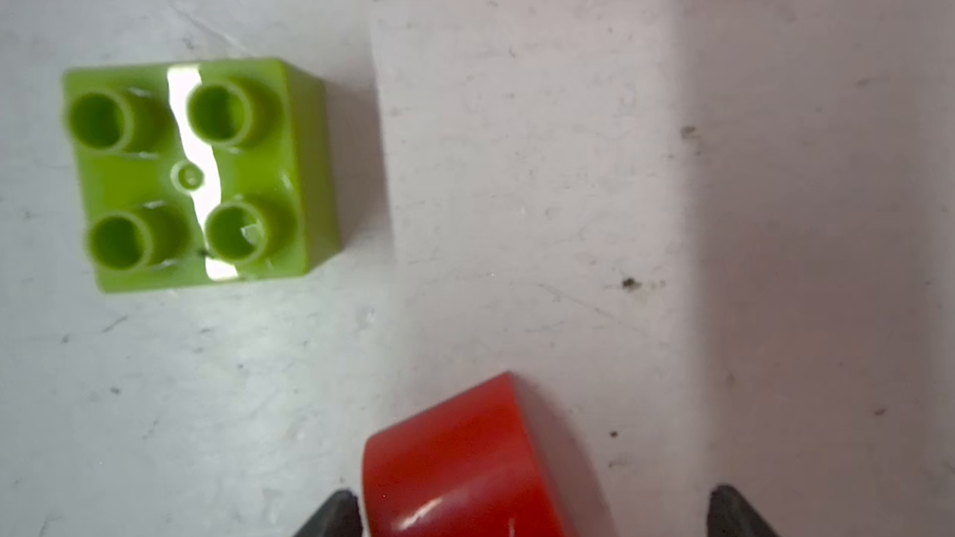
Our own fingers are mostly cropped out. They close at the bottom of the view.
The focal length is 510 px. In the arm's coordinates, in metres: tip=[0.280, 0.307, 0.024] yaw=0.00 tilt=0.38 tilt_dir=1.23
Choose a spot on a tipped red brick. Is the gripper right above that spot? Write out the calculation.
Tipped red brick: pixel (482, 505)
Where the gripper would land: (544, 517)
Gap right in the image ≈ -0.012 m
Gap up in the image ≈ 0.008 m
Image right, in the arm's axes = (cos(yaw), sin(yaw)) = (cos(0.00), sin(0.00)) = (1.000, 0.000)
Image up, in the arm's axes = (-sin(yaw), cos(yaw)) = (0.000, 1.000)
Move = gap right × image right + gap up × image up = -0.012 × (1.000, 0.000) + 0.008 × (0.000, 1.000) = (-0.012, 0.008) m
Goal = tip + move = (0.280, 0.307) + (-0.012, 0.008) = (0.268, 0.315) m
Length of the move = √((-0.012)² + 0.008²) = 0.014 m
Lined up (within 0.02 m)? 0.014 < 0.02, so yes
